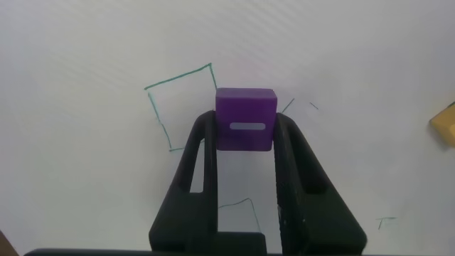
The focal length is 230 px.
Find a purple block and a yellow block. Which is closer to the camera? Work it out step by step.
Purple block: at (245, 111), depth: about 11.0 cm
Yellow block: at (443, 121), depth: about 16.0 cm
Depths: 11.0 < 16.0
Answer: purple block
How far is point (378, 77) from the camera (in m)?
0.153
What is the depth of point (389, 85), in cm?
15.5
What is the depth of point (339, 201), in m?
0.074
